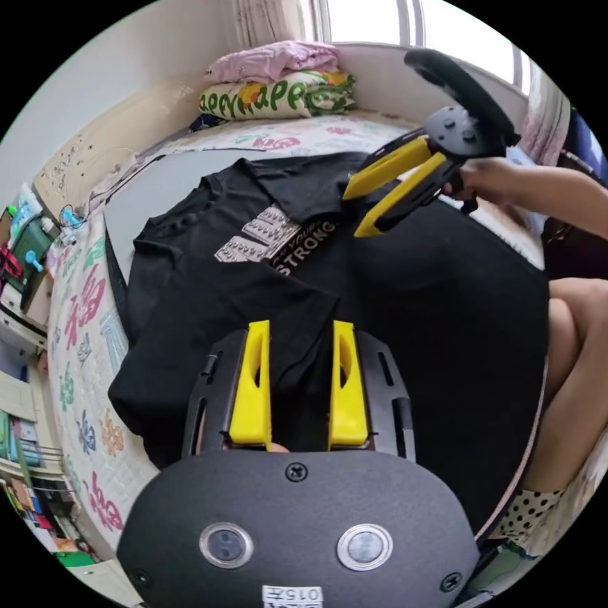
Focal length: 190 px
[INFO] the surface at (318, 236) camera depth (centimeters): 24.0
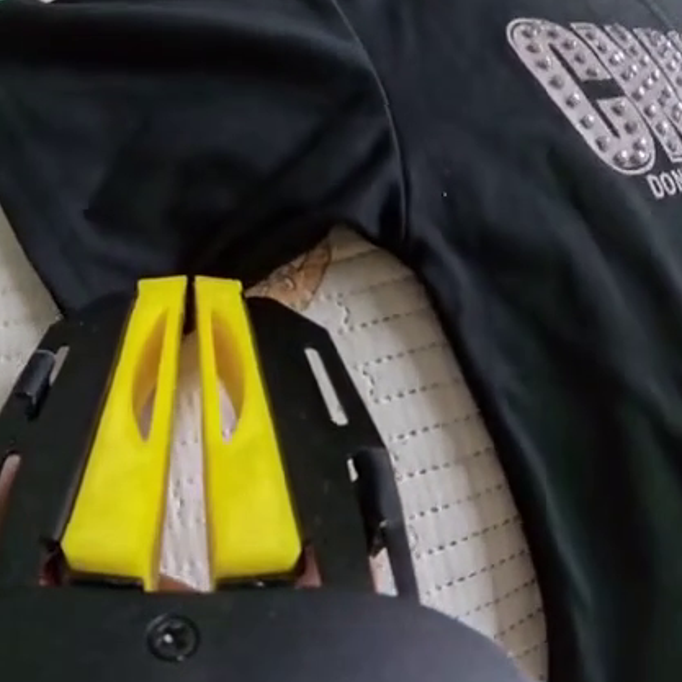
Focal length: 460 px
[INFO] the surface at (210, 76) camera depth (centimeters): 18.9
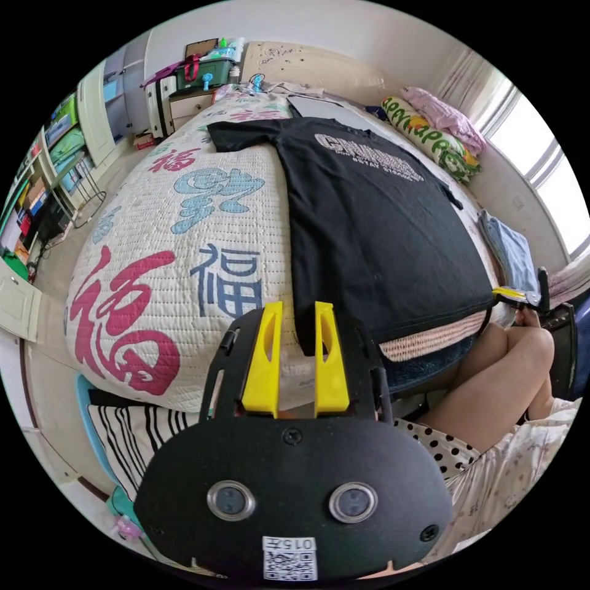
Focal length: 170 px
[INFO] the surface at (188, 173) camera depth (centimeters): 24.4
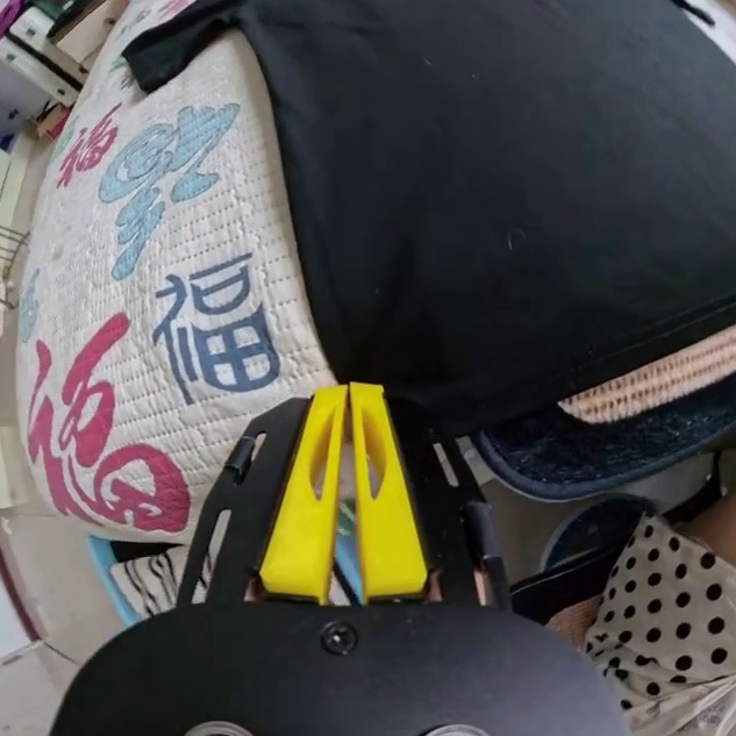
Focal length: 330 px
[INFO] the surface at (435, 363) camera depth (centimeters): 16.6
